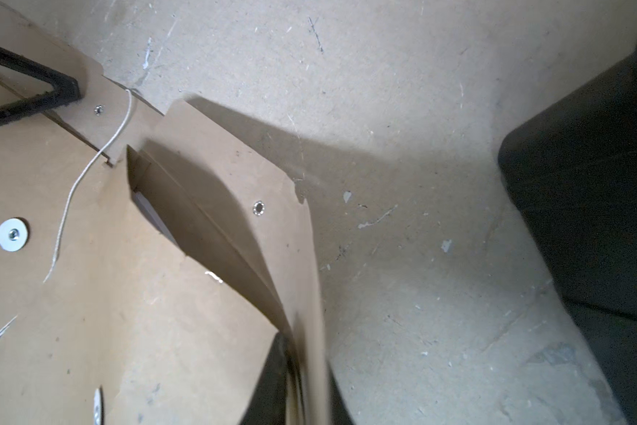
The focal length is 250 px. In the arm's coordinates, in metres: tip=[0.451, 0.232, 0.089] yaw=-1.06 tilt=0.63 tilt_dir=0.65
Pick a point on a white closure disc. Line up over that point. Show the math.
White closure disc: at (13, 233)
Spot straight below the gripper: (305, 303)
Gap right in the image ≈ -0.229 m
Gap up in the image ≈ 0.042 m
Image right, in the arm's axes = (cos(yaw), sin(yaw)) = (cos(-1.06), sin(-1.06)) = (0.489, -0.872)
Image up, in the arm's axes = (-sin(yaw), cos(yaw)) = (0.872, 0.489)
Move = gap right × image right + gap up × image up = -0.229 × (0.489, -0.872) + 0.042 × (0.872, 0.489) = (-0.075, 0.220) m
New position = tip + move = (0.451, 0.232) + (-0.075, 0.220) = (0.376, 0.452) m
Distance to move = √((-0.075)² + 0.220²) = 0.232 m
Lined up before moving (within 0.02 m)? 0.232 ≥ 0.02, so no
